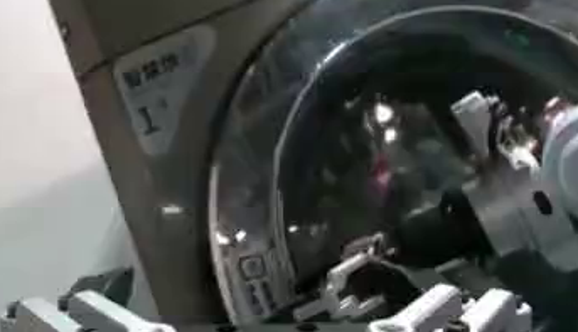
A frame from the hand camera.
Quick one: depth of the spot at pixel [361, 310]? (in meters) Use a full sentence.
Seen from the camera, the spot at pixel [361, 310] lies at a depth of 0.429m.
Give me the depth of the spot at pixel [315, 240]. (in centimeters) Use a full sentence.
The spot at pixel [315, 240] appears at a camera distance of 58.9cm.
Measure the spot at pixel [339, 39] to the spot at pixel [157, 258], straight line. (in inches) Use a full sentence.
The 3D distance between the spot at pixel [339, 39] and the spot at pixel [157, 258] comes to 12.0in.
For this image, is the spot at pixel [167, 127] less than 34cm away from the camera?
no
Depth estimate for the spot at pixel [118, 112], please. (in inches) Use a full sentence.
Along the camera's viewing axis, the spot at pixel [118, 112] is 23.9in out.
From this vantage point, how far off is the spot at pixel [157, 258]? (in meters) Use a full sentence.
The estimated depth of the spot at pixel [157, 258] from the camera is 0.585m.
